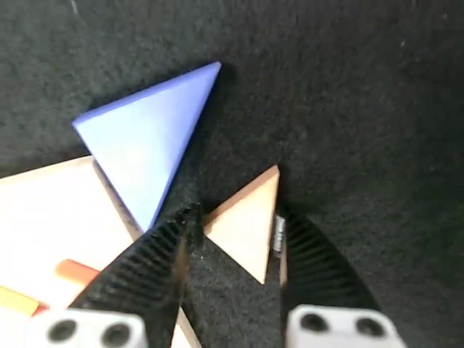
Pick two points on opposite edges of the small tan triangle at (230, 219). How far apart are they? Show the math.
Real span ≈ 2.5 cm
Opposite edges: (206, 217), (273, 225)
Span in the image = √((273 − 206)² + (225 − 217)²) = 67 px
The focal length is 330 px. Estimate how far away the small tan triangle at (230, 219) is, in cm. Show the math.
Distance from the camera = focal length × real span ÷ span in the image = 330 × 2.5 ÷ 67 = 12.3 cm
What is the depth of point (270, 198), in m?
0.11
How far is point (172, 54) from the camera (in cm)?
9.8
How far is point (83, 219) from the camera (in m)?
0.13
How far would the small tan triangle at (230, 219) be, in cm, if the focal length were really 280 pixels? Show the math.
Distance from the camera = focal length × real span ÷ span in the image = 280 × 2.5 ÷ 67 = 10.4 cm
